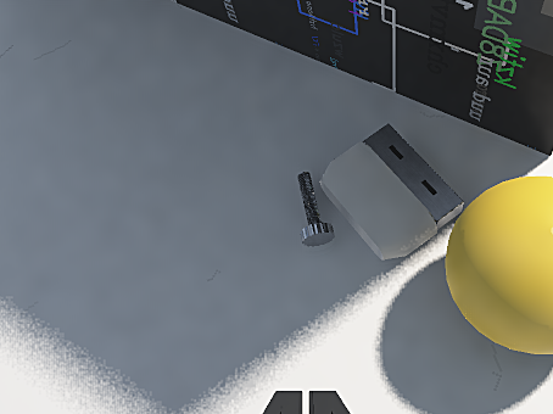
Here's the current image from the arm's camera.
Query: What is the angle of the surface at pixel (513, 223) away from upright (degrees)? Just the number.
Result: 67
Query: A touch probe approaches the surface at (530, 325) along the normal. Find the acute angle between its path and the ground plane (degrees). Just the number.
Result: 28
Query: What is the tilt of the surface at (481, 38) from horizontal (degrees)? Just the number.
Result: 90
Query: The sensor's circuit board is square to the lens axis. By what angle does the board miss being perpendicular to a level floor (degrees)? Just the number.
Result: 64
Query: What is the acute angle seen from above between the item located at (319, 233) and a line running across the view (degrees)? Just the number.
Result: 80
